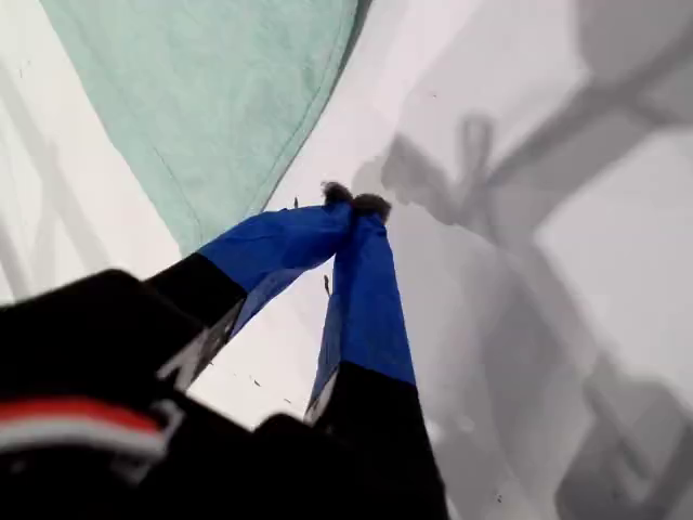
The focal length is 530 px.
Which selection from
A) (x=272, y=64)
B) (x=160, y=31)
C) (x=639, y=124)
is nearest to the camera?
(x=639, y=124)

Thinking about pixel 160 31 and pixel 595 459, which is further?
pixel 160 31

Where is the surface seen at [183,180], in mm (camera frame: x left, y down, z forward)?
(88, -44, 292)

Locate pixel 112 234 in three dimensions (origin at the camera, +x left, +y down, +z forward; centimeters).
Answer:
(15.7, -1.8, 36.2)

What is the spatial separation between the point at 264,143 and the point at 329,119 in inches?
1.59

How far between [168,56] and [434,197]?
0.566ft

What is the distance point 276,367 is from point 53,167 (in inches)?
10.47

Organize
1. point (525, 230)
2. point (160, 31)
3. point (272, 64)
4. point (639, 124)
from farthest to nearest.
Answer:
point (160, 31) → point (272, 64) → point (525, 230) → point (639, 124)

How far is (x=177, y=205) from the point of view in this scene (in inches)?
11.84

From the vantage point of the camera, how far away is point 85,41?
33.2cm

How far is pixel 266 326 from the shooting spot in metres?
0.265

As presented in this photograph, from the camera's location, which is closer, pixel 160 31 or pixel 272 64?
pixel 272 64

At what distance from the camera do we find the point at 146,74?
0.966 feet

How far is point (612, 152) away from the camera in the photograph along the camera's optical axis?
0.149 m

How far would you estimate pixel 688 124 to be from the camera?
0.136 metres

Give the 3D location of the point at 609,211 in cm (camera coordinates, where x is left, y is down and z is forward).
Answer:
(-7.5, -1.4, 15.2)

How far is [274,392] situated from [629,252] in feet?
0.592

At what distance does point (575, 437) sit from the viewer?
0.169 metres

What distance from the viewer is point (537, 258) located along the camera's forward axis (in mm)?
167

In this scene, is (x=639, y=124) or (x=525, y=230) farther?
(x=525, y=230)

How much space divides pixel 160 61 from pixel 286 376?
178mm

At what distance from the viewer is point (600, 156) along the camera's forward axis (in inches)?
5.94
